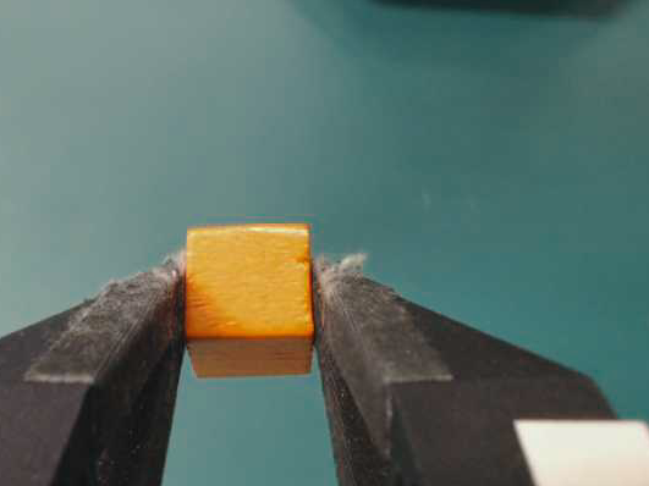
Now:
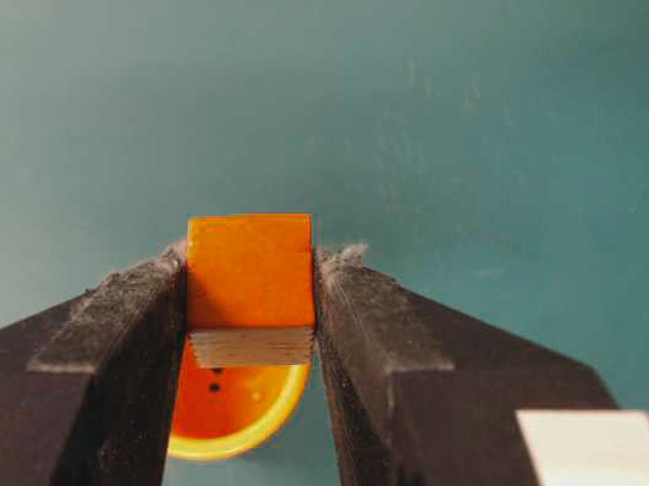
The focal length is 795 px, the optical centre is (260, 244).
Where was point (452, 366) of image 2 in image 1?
on the gripper
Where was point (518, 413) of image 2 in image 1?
on the gripper
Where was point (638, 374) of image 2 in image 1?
out of view
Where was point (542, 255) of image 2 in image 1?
out of view
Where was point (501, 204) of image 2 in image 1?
out of view
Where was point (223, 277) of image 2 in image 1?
moved
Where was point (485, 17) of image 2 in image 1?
out of view
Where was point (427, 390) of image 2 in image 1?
on the gripper
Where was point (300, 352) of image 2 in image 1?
moved
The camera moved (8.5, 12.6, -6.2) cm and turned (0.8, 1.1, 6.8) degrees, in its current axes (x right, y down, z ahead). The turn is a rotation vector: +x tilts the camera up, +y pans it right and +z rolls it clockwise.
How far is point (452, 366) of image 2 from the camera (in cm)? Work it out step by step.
Match in image 1: it moves with the camera, so can't triangulate
Depth by eye: about 9.0 cm
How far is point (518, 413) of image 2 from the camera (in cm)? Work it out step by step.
Match in image 1: it moves with the camera, so can't triangulate
Depth by eye: about 8.0 cm
